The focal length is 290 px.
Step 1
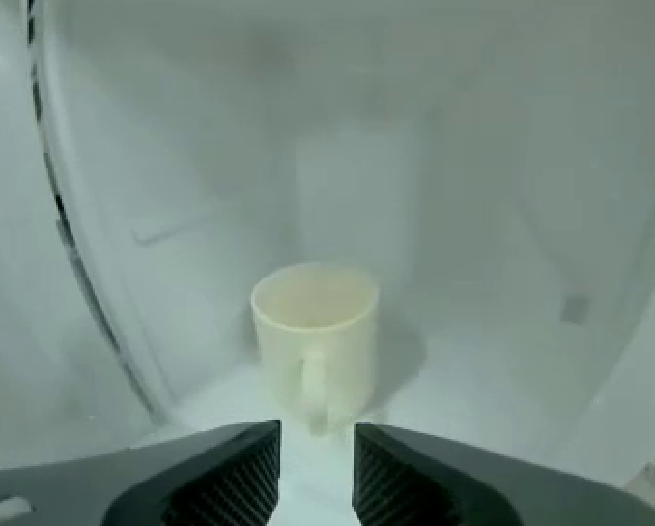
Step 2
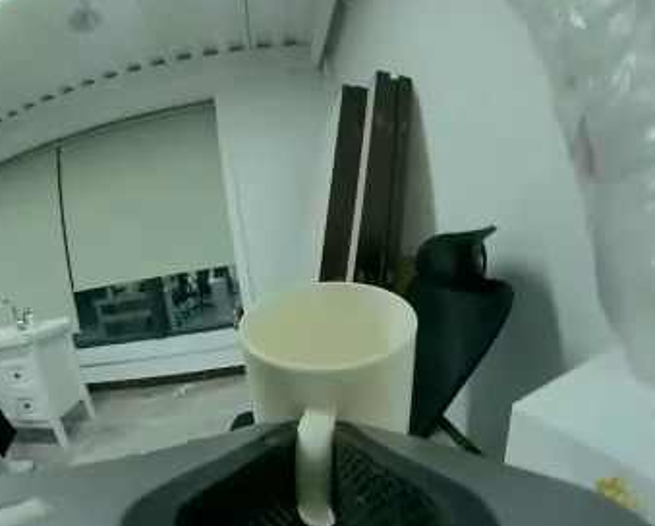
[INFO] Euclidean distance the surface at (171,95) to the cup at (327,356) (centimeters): 301
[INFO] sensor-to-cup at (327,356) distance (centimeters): 14
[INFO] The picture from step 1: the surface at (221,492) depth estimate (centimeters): 6
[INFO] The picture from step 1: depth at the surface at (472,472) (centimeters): 6
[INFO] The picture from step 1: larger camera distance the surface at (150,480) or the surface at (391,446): surface at (391,446)
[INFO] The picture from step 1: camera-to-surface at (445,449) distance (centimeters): 8
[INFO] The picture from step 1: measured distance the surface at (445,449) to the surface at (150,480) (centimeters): 8
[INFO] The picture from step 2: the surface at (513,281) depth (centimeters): 83
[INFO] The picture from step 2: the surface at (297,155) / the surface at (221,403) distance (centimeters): 210
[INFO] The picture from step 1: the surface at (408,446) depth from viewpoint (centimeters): 8
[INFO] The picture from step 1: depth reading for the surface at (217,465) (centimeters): 6
